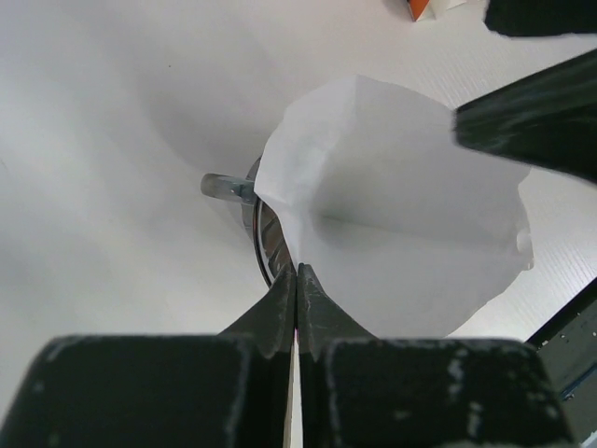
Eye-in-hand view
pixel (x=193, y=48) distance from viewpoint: 29 cm
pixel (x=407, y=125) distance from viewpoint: 15 cm
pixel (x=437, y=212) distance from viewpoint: 17 cm
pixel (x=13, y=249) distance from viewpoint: 28 cm
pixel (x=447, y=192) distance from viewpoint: 17 cm
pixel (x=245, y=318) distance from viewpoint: 9 cm
